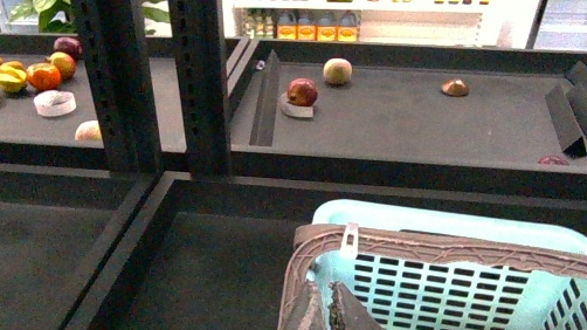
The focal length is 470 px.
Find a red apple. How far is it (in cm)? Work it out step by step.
Position in the image: (303, 90)
Endpoints: (287, 92), (317, 92)
Apparent size = 317 - 287 = 30 px
Physical size ≈ 7.8 cm
Distance = focal length * physical size / apparent size = 470 * 7.8 / 30 = 122.2 cm
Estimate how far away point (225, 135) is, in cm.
80.2
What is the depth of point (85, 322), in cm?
54.8
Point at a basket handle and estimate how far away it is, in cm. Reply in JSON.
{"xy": [316, 238], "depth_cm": 30.7}
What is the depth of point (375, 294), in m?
0.549
